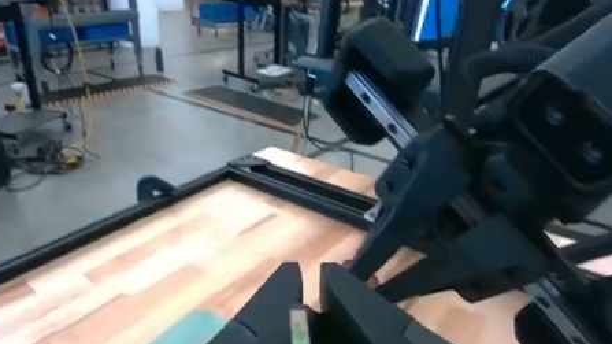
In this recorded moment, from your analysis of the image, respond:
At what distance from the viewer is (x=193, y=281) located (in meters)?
0.548

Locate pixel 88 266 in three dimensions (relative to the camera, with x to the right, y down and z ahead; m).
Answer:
(-0.289, 0.125, 0.558)

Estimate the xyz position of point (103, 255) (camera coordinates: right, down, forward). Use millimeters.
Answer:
(-279, 115, 582)

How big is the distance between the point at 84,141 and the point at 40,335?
10.047 feet

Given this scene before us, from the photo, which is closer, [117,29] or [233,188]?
[233,188]

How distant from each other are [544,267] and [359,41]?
0.118m

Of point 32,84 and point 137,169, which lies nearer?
point 137,169

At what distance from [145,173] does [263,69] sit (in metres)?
2.359

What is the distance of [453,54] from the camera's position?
1.758ft

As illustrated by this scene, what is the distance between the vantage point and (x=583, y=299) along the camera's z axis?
187 millimetres

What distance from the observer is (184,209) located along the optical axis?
2.350 ft

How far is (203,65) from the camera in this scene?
5.451 metres

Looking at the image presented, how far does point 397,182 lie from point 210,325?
26.7 centimetres

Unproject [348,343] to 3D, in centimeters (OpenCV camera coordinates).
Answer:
(0.7, 3.0, 7.6)

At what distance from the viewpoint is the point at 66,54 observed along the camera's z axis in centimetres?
359.6

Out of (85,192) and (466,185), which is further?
(85,192)

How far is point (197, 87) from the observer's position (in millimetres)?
4679

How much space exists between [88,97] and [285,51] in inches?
86.45

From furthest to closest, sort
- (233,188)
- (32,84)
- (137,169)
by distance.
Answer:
(32,84) > (137,169) > (233,188)

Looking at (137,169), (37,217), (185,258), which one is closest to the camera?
(185,258)

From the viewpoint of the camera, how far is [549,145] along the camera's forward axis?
0.592ft

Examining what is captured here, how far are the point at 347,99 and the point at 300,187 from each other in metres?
0.556

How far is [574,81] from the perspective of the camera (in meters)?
0.155
